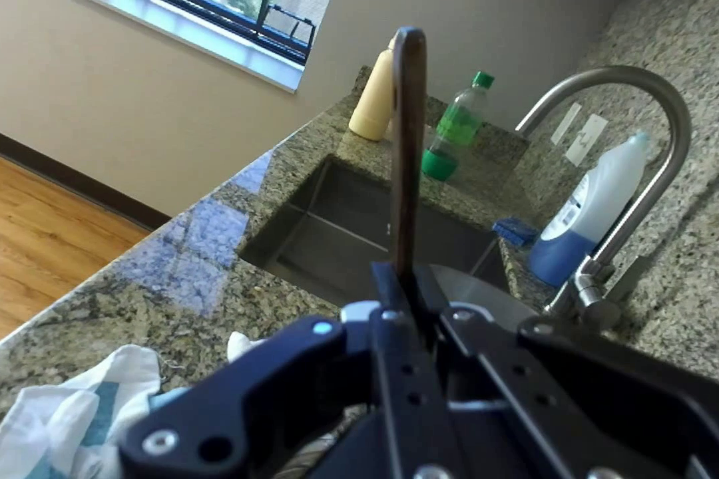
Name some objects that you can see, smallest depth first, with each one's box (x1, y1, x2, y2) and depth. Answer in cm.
silver faucet: [515, 66, 692, 330]; 71.3 cm
blue dish soap bottle: [529, 131, 649, 287]; 82.6 cm
blue sponge: [492, 217, 539, 247]; 103.8 cm
metal sink: [241, 157, 507, 306]; 111.1 cm
green plastic bottle: [421, 71, 494, 181]; 116.5 cm
yellow bottle: [349, 39, 395, 141]; 127.3 cm

